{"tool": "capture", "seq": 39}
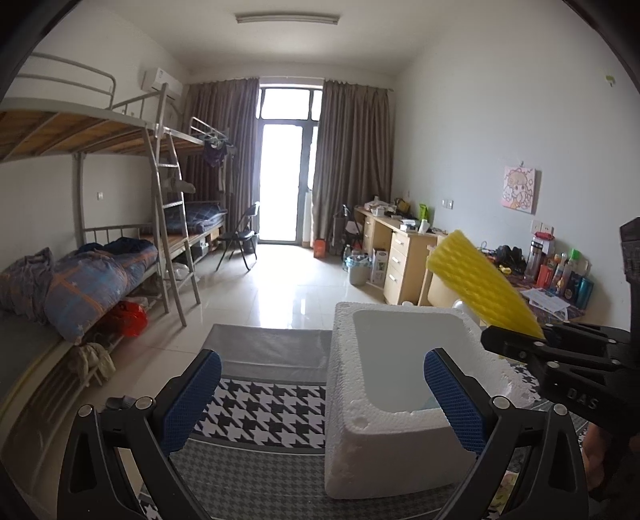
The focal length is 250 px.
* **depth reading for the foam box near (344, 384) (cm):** 16.8
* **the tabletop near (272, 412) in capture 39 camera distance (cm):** 30.6
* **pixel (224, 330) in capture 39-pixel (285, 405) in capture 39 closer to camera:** pixel (285, 405) in capture 39
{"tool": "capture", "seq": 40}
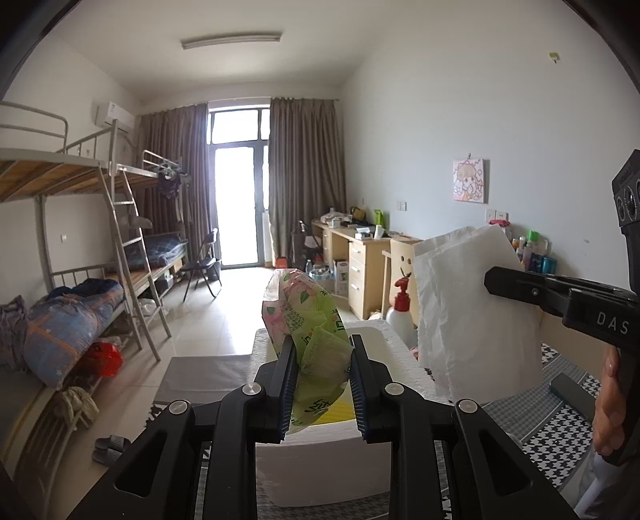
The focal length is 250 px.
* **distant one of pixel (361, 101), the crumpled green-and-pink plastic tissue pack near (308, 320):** pixel (361, 101)
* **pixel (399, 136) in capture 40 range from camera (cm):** 207.1
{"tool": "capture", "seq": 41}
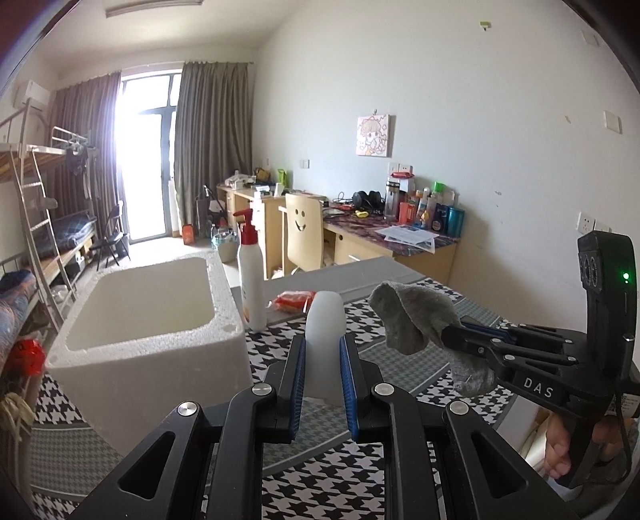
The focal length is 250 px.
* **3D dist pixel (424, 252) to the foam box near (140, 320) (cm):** 90.0
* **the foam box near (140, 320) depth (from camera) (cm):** 24.1
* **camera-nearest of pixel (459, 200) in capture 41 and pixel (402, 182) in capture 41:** pixel (459, 200) in capture 41
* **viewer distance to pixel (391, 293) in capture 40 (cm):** 148.9
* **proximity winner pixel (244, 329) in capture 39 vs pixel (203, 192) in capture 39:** pixel (244, 329) in capture 39
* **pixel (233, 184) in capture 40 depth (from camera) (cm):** 345.4
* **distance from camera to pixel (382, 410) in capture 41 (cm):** 7.2
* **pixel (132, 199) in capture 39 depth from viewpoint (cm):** 221.4
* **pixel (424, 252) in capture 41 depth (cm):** 88.0
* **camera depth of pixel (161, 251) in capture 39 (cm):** 159.4
